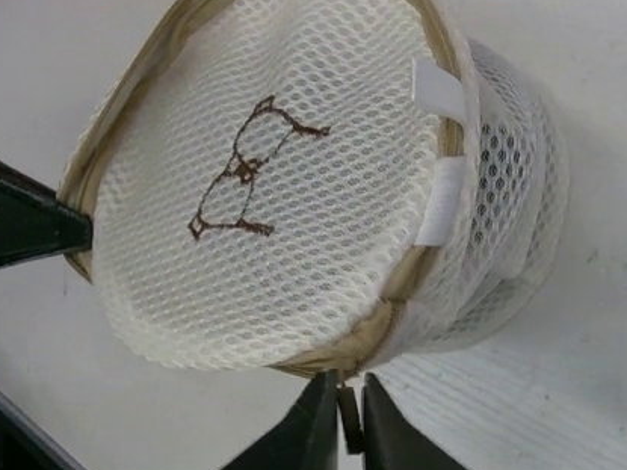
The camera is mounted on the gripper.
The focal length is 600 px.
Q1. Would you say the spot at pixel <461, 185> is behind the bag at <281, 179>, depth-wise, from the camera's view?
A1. no

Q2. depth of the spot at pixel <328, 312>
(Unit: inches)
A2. The camera is 6.7 in from the spot at pixel <328, 312>.

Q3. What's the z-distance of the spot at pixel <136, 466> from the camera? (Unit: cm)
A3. The depth is 42.0 cm.

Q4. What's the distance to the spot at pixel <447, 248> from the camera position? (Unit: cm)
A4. 16.6 cm from the camera.

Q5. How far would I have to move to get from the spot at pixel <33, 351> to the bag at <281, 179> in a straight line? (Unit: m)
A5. Roughly 0.409 m.

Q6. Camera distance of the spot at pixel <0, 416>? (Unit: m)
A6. Its depth is about 0.515 m.

